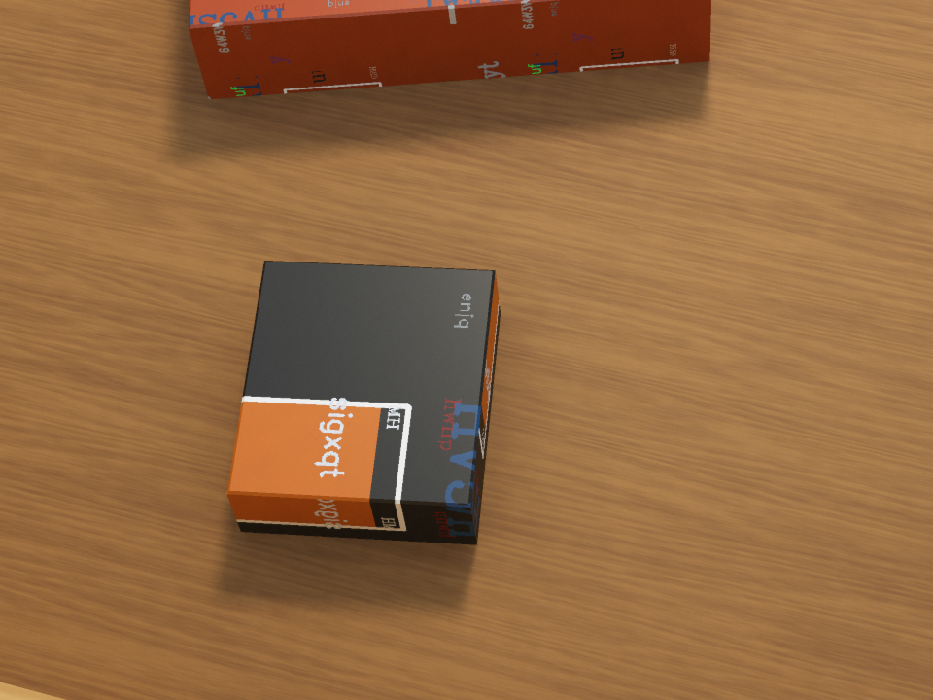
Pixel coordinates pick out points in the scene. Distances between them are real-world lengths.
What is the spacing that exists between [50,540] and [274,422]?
81 mm

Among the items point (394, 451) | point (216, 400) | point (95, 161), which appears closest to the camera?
point (394, 451)

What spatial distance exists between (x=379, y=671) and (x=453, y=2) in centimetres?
21.8

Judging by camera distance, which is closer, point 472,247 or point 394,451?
point 394,451

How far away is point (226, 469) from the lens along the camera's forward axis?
0.727 m

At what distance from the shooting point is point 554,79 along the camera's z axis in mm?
790

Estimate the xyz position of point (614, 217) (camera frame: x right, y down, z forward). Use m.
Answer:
(0.048, -0.043, 0.761)

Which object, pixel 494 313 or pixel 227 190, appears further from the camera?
pixel 227 190

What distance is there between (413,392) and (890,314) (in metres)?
0.154

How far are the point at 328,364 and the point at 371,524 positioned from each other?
0.165ft

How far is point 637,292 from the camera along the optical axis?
2.451 ft

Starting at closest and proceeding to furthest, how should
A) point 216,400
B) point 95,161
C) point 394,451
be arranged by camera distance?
1. point 394,451
2. point 216,400
3. point 95,161

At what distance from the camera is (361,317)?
71.8 centimetres

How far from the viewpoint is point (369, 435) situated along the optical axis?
2.288ft

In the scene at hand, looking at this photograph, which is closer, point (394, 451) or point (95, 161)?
point (394, 451)

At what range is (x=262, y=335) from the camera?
71.7 cm

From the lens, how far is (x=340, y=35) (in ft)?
2.519

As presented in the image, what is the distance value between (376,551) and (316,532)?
1.9cm

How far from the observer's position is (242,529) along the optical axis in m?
0.713

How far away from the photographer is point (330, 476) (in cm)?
69.2

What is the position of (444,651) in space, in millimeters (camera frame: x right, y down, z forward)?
(-6, 89, 692)

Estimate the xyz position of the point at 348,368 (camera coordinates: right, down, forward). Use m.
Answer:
(-0.036, 0.006, 0.709)

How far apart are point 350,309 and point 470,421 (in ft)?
0.178
